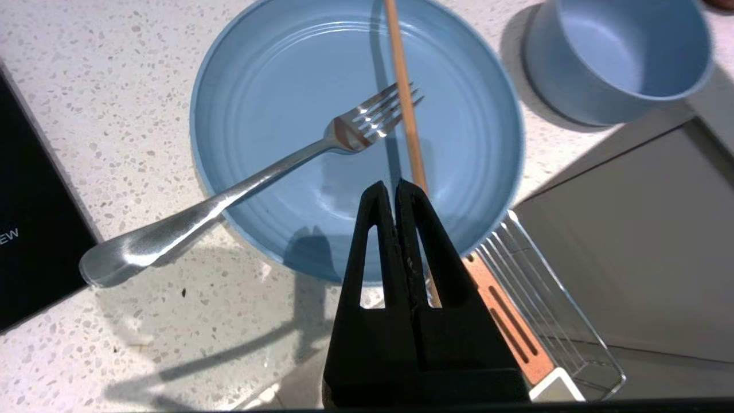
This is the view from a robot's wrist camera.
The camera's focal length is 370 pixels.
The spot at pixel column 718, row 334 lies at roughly 48.0 cm from the camera.
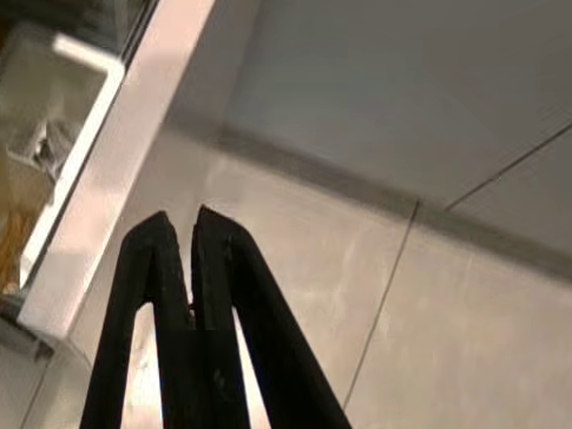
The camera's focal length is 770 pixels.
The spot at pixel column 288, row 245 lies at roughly 106.3 cm from the camera.
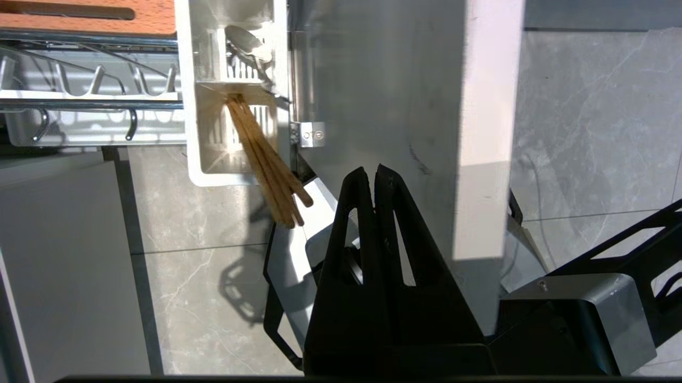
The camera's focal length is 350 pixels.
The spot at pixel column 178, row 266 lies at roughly 89.1 cm from the camera.
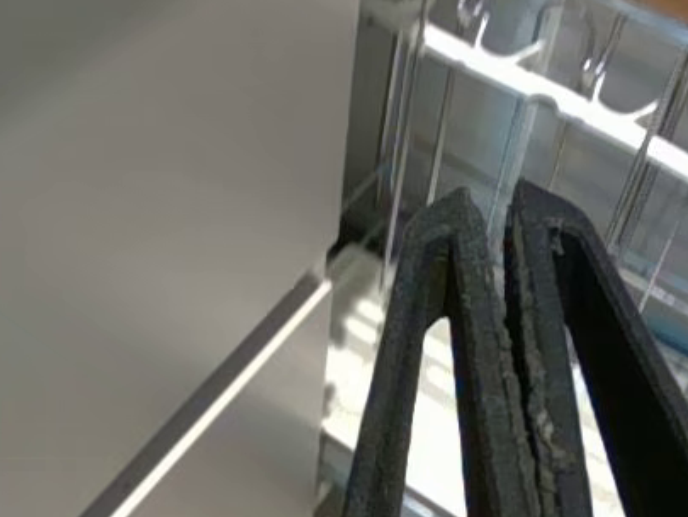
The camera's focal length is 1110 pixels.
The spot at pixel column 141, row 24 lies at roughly 32.7 cm from the camera.
